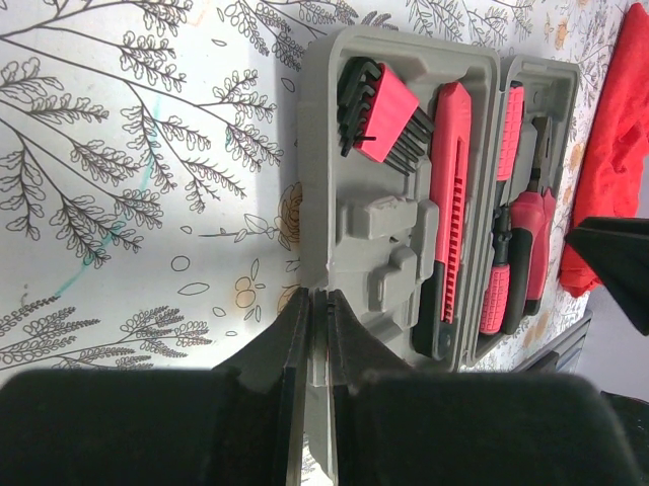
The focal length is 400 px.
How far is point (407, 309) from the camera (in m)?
0.22
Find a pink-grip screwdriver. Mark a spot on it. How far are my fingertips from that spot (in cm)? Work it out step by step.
Where the fingertips would meet: at (316, 297), depth ≈ 14.9 cm
Pink-grip screwdriver: at (494, 303), depth ≈ 27.9 cm
Ahead = object depth - fingertip depth = 27.9 - 14.9 = 13.0 cm
Right of the fingertips ≈ 12.3 cm
Down from the fingertips ≈ 2.1 cm
Total distance = √(ahead² + right² + down²) = √(13.0² + 12.3² + 2.1²) = 18.0 cm
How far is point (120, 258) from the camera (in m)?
0.12
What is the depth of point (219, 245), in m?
0.14
